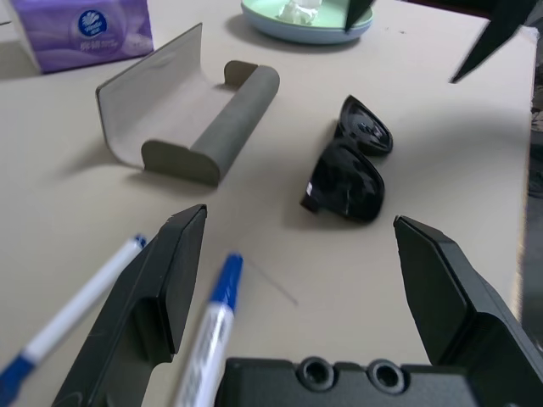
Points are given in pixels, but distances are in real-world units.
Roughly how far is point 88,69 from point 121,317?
1.211 ft

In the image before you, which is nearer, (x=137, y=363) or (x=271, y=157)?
(x=137, y=363)

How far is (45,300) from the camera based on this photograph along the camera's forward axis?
0.569ft

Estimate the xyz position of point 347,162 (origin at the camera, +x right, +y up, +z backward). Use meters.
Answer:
(0.056, 0.032, -0.243)

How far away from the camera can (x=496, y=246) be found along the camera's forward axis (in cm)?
22.6

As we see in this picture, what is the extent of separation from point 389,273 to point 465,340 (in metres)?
0.125

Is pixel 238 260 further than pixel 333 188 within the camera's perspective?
No

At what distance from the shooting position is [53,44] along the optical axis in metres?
0.321

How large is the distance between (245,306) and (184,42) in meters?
0.242

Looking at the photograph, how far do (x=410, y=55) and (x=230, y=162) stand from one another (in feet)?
1.182

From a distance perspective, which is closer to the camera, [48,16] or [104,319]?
[104,319]

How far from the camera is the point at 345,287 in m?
0.195

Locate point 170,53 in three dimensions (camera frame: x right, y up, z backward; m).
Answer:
(-0.084, 0.129, -0.282)

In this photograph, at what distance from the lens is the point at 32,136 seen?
10.50 inches

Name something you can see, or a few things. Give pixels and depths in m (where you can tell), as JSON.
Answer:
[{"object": "grey glasses case", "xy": [242, 114]}, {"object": "light-blue plate", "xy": [310, 36], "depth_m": 0.434}]

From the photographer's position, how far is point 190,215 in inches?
4.32

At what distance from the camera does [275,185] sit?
0.251 metres

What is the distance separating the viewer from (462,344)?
82mm
